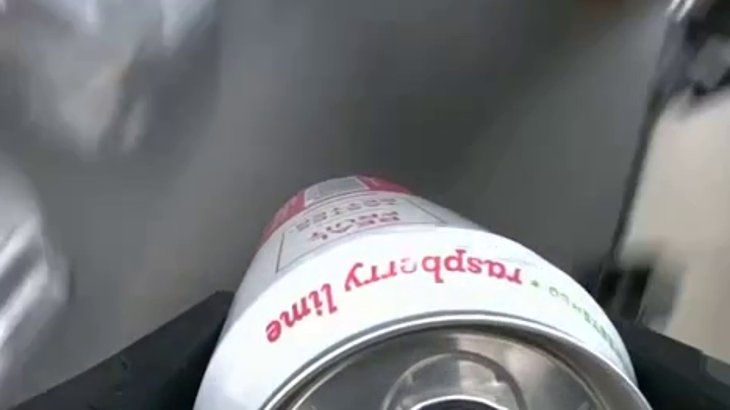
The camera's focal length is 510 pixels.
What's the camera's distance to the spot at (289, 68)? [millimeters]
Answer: 331
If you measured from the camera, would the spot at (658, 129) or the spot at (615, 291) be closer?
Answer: spot at (615, 291)
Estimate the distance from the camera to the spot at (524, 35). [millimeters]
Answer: 398
